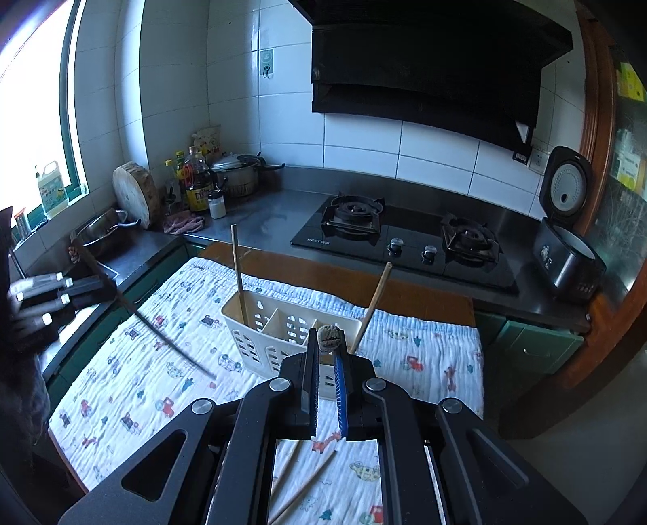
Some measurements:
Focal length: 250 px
distance from camera to the sink @ (108, 270): 65.5 cm
extra camera distance the cloth-covered table @ (437, 335) compared to point (149, 455): 43.8 cm
far object point (393, 106) vs the pot @ (234, 177): the pot @ (234, 177)
point (421, 305) vs point (138, 270) farther: point (138, 270)
nearest pick (point (154, 323), point (260, 169)): point (154, 323)
depth at point (410, 179): 97.3 cm
